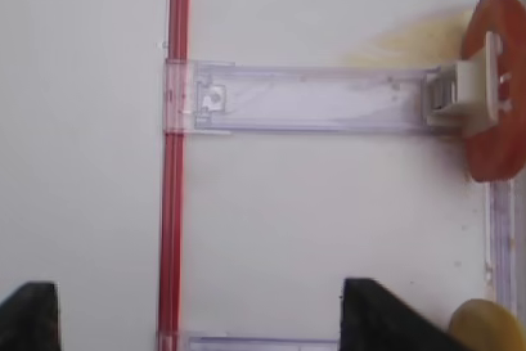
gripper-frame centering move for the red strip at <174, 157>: 10 mm left, then 39 mm down
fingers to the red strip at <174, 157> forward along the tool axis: 209 mm
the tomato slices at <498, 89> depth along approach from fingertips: 168 mm
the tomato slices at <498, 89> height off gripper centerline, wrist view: 6 mm up
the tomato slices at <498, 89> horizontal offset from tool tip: 133 mm right
